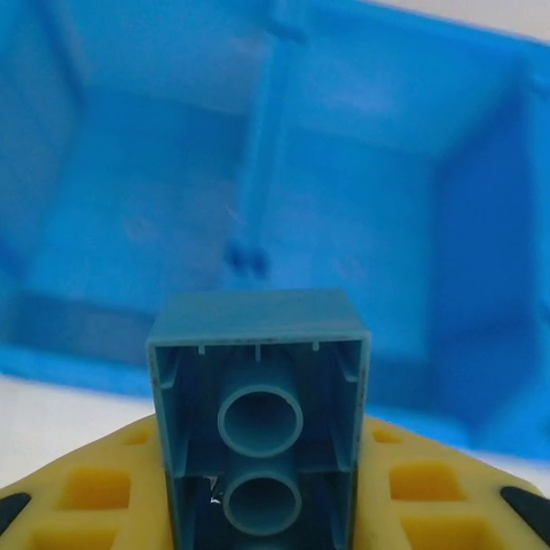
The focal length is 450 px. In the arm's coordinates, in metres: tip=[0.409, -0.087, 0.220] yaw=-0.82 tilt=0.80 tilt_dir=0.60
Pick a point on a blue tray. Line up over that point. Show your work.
Blue tray: at (133, 154)
Where the gripper would land: (264, 442)
Gap right in the picture ≈ -0.066 m
Gap up in the picture ≈ 0.197 m
Picture right, in the arm's axes = (cos(yaw), sin(yaw)) = (cos(-0.82), sin(-0.82)) = (0.682, -0.731)
Picture up, in the arm's axes = (-sin(yaw), cos(yaw)) = (0.731, 0.682)
Move = gap right · picture right + gap up · picture up = -0.066 · (0.682, -0.731) + 0.197 · (0.731, 0.682) = (0.099, 0.183) m
New position = tip + move = (0.409, -0.087) + (0.099, 0.183) = (0.508, 0.096) m
Length of the move = √(0.099² + 0.183²) = 0.208 m
Lined up before the move (within 0.02 m)? 0.208 ≥ 0.02, so no
